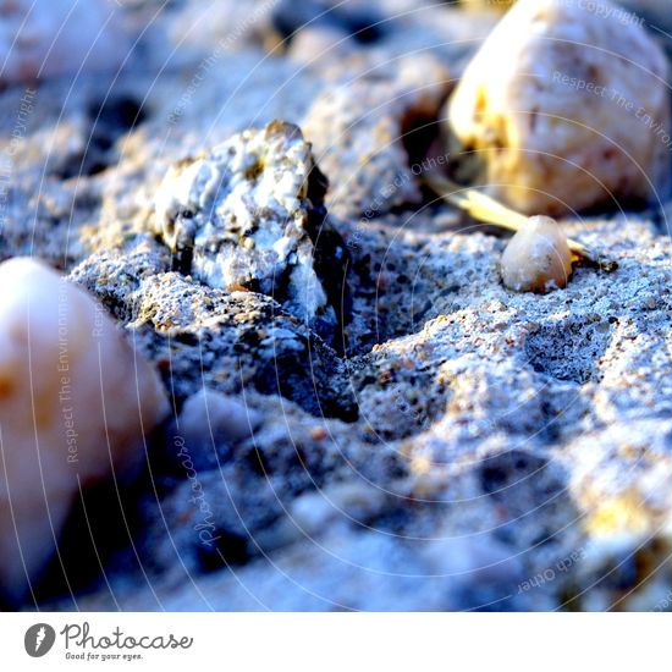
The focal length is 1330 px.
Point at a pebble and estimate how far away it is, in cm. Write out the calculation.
Position in the image: (255, 221)
Opposite edges: (185, 160), (341, 309)
Apparent size = sqrt((341 - 185)**2 + (309 - 160)**2) = 216 px
Physical size ~ 2.6 cm
Depth = focal length * physical size / apparent size = 1330 * 2.6 / 216 = 16.0 cm
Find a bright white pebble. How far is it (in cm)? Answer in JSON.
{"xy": [536, 258], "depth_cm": 16.0}
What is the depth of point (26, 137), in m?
0.204
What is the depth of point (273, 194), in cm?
16.3
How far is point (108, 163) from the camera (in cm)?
19.9
